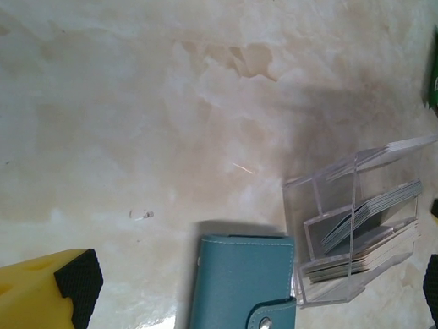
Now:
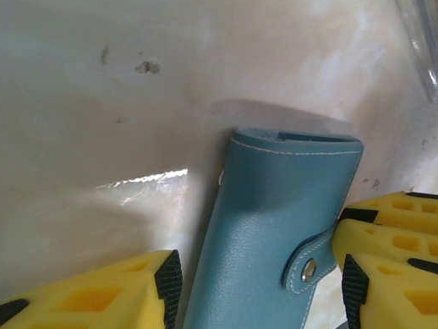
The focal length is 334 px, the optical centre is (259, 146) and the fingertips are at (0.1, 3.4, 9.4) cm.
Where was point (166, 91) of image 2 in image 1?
[158, 224]
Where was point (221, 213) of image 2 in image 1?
[198, 282]
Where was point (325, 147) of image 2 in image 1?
[261, 241]
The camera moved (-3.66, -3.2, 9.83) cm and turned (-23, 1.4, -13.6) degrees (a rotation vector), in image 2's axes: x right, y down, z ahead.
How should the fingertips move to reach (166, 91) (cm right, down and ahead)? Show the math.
Match in image 1: (158, 224)
Lens distortion: small
With the camera's turn undone = (158, 224) rotated by (23, -1.4, 13.6) degrees = (149, 62)
Parallax in y = 62 - 91 = -29 px
Pixels from centre = 62 - 146 = -84 px
Depth = (focal length * move down - pixels from centre * move ahead) / parallax = (334 * (-3.2) - (-84) * 9.83) / (-29) = (-1068.8 - (-825.72)) / (-29) = -243.08 / (-29) = 8.4 cm
Right of the camera = (x - centre x) * depth / focal length = (166 - 259) * 8.4 / 334 = -2.3 cm
Down from the camera = (y - centre y) * depth / focal length = (91 - 146) * 8.4 / 334 = -1.4 cm
Offset = (right, down, depth) - fingertips = (-2.3, -1.4, 8.4) - (0.1, 3.4, 9.4) = (-2.4, -4.8, -1.0) cm
If I closed now, would that point be between the fingertips? no
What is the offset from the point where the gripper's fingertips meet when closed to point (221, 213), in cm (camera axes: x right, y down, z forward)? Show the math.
Match in image 1: (198, 282)
Lens distortion: small
With the camera's turn undone = (198, 282) rotated by (23, -1.4, 13.6) degrees = (181, 125)
Parallax in y = 125 - 213 = -88 px
Pixels from centre = 125 - 146 = -21 px
Depth = (focal length * move down - pixels from centre * move ahead) / parallax = (334 * (-3.2) - (-21) * 9.83) / (-88) = (-1068.8 - (-206.43)) / (-88) = -862.37 / (-88) = 9.8 cm
Right of the camera = (x - centre x) * depth / focal length = (221 - 259) * 9.8 / 334 = -1.1 cm
Down from the camera = (y - centre y) * depth / focal length = (213 - 146) * 9.8 / 334 = 2.0 cm
Offset = (right, down, depth) - fingertips = (-1.1, 2.0, 9.8) - (0.1, 3.4, 9.4) = (-1.2, -1.4, 0.4) cm
If I closed now, would that point be between the fingertips? maybe
